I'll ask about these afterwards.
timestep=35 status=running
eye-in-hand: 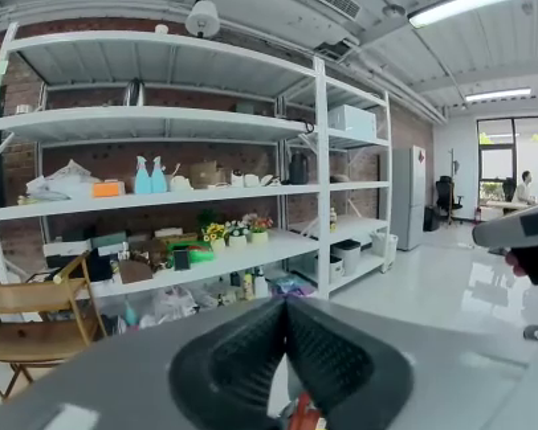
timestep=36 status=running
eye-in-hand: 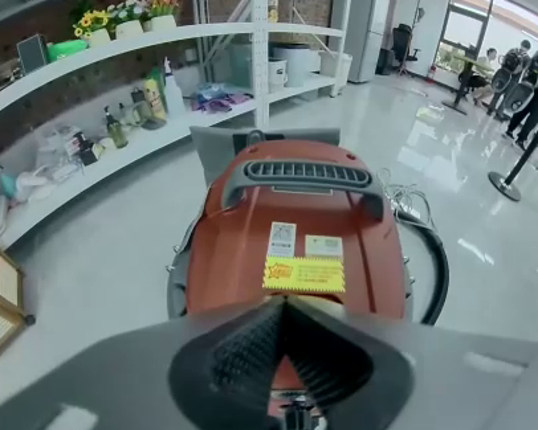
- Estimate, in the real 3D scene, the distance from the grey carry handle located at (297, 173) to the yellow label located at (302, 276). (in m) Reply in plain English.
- Straight line: 0.08 metres.
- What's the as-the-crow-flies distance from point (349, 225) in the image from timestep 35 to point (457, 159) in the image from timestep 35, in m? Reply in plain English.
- Best guess: 4.59 metres.
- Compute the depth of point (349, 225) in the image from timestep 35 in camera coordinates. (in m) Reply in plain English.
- About 1.82 metres from the camera.
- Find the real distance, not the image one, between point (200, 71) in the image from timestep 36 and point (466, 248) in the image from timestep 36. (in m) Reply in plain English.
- About 1.86 metres, straight-line.
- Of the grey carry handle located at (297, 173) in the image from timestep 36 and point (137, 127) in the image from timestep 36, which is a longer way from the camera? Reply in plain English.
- Point (137, 127) in the image from timestep 36 is further away.
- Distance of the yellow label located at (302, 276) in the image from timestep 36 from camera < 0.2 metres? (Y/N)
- Y
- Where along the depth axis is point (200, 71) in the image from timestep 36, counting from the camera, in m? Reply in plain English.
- Around 1.23 metres.
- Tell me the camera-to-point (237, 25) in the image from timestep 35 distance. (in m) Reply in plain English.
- Approximately 1.31 metres.
